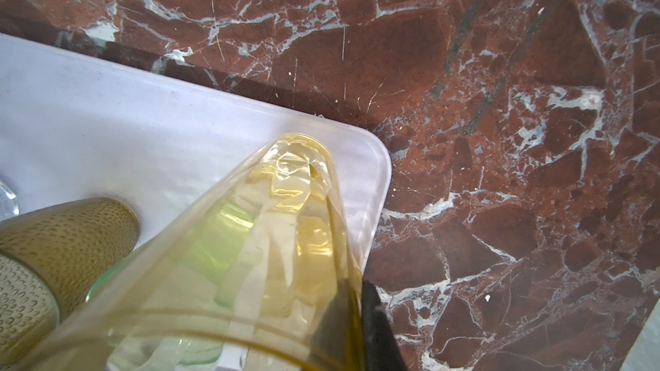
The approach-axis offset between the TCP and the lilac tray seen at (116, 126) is 11.5 cm.
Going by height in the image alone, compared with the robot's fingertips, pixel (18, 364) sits lower.
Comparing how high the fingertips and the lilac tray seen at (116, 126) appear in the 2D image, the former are lower.
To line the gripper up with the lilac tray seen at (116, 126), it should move 17.9 cm to the left and 1.7 cm up.
